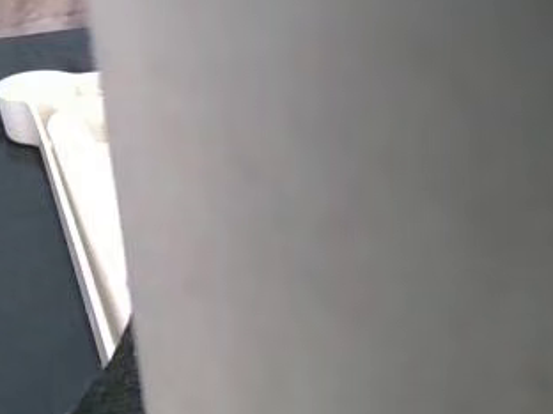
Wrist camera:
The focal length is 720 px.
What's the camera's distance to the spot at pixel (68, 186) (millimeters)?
From the lens, the spot at pixel (68, 186) is about 401mm away.
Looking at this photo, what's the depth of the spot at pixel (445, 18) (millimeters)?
From where the picture was taken, the spot at pixel (445, 18) is about 41mm away.
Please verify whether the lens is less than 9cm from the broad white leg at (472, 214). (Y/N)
Y
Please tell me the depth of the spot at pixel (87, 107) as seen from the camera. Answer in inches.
From the viewpoint of this photo, the spot at pixel (87, 107) is 19.2in away.
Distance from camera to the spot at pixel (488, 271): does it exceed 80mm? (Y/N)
N
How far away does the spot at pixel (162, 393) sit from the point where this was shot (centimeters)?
The range from the camera to the spot at pixel (162, 393) is 6.3cm.
